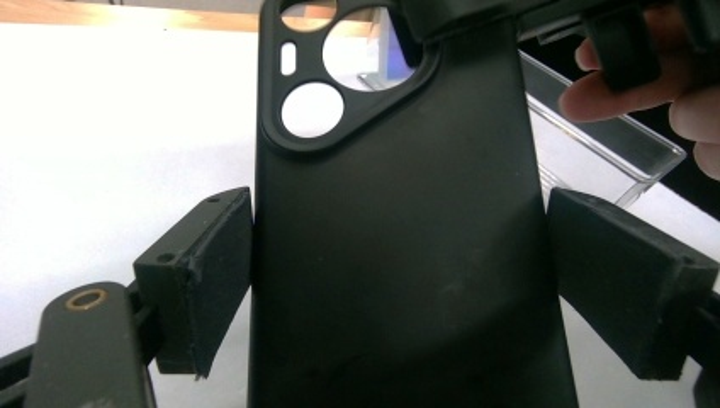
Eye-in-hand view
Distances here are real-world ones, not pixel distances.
The direct distance between the point at 350,347 and the point at 510,242 works out to 5 cm.
The case seen at 399,255 appears at a camera distance of 9 cm.
Measured in 3D, the distance from the case seen at 399,255 to the point at 78,179 is 19 cm.
Taking depth into account, the point at 382,208 and the point at 596,113 are 11 cm apart.
The range from the camera to the point at 382,208 is 10 cm.
